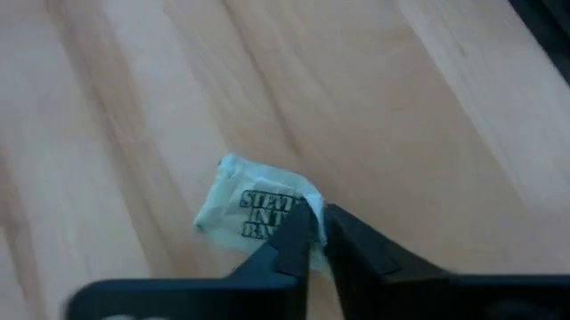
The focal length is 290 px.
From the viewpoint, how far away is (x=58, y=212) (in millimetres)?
111

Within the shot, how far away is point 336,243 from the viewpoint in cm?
8.8

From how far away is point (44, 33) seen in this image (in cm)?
12.2

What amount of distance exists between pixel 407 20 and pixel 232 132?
87 millimetres

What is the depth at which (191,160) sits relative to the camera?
0.370ft

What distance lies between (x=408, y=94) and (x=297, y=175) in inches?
2.23

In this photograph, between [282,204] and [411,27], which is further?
[411,27]

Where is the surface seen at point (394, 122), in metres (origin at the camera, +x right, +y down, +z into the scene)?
(0.043, -0.016, 0.114)

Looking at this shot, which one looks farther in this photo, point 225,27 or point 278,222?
point 225,27

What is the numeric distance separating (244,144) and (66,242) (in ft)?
0.254

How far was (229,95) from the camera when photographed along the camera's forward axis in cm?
11.7

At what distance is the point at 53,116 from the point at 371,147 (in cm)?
12.9

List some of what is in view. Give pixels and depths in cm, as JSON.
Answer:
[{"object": "pale green Stevia packet", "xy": [254, 209], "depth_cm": 10.0}]

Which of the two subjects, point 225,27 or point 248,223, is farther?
point 225,27

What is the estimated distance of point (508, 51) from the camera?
0.118 meters

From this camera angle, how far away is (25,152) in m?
0.114

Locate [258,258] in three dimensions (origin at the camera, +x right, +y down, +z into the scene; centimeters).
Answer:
(-0.7, 2.2, 6.6)

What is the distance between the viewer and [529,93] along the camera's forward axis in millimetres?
115
